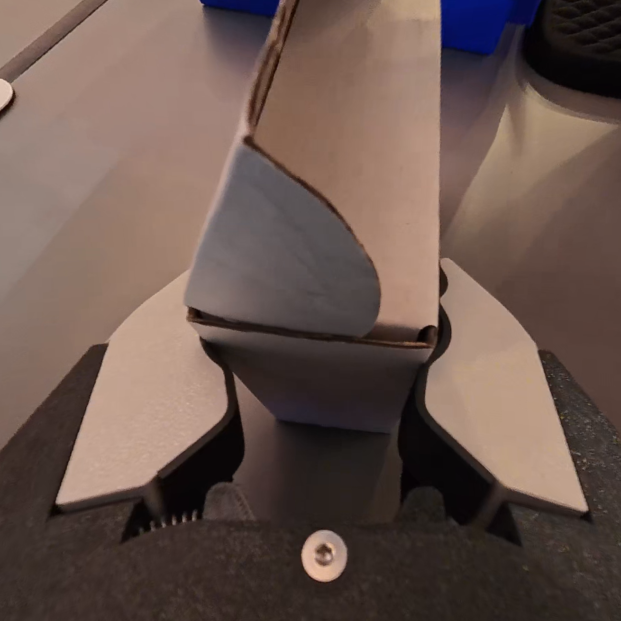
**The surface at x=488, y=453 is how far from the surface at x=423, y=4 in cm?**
13.2 cm

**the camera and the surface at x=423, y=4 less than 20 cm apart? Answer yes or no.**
yes

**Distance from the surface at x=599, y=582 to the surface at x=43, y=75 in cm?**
42.7 cm

